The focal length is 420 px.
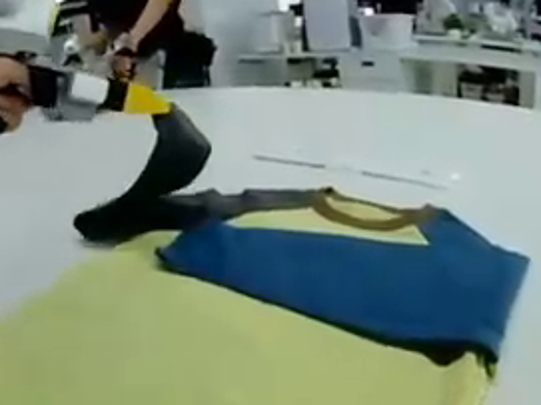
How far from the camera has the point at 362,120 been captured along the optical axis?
0.819 meters

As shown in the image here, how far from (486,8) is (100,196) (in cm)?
585.0

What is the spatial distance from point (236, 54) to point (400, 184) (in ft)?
8.864

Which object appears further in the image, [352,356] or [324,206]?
[324,206]

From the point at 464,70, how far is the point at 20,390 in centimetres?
505.8

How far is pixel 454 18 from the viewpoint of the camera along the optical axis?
15.238 feet

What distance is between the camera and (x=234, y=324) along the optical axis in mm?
289

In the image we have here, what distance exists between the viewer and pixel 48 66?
283mm

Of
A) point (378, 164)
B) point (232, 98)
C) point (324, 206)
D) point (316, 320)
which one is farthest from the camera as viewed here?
point (232, 98)

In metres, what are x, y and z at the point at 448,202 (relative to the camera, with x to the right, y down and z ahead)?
(0.204, -0.003, 0.455)

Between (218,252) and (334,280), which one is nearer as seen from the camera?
(334,280)

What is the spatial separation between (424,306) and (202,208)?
0.886 ft

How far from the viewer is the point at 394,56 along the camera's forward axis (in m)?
2.267

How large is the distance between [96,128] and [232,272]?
2.773 ft

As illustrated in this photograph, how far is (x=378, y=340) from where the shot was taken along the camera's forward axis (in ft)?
0.864

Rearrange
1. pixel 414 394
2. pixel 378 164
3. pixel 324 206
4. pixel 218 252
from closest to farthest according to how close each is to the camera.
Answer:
pixel 414 394
pixel 218 252
pixel 324 206
pixel 378 164

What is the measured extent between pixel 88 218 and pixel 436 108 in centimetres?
76.8

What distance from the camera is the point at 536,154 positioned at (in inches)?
23.31

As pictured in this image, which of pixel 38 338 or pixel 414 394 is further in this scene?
pixel 38 338

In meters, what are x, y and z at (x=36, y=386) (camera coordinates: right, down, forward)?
(-0.153, 0.123, 0.231)

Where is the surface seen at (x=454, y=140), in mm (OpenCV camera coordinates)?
(312, -106, 664)

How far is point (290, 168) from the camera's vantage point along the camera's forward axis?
1.934 feet

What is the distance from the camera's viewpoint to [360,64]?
2.365m
